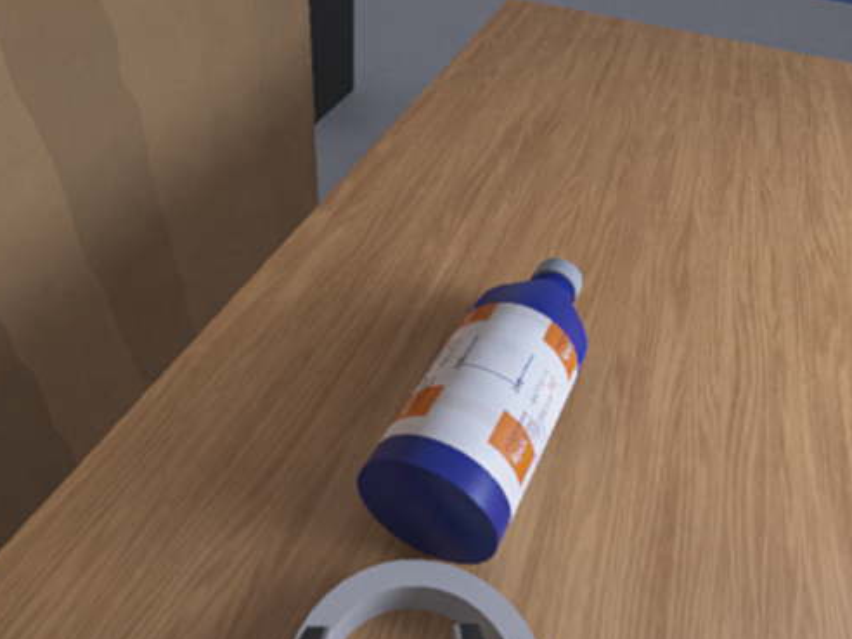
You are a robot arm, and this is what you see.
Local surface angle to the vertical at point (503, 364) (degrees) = 85
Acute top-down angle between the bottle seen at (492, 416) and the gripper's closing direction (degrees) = 62
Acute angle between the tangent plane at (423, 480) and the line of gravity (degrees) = 0
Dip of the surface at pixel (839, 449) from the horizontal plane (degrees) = 0
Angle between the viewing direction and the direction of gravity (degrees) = 48
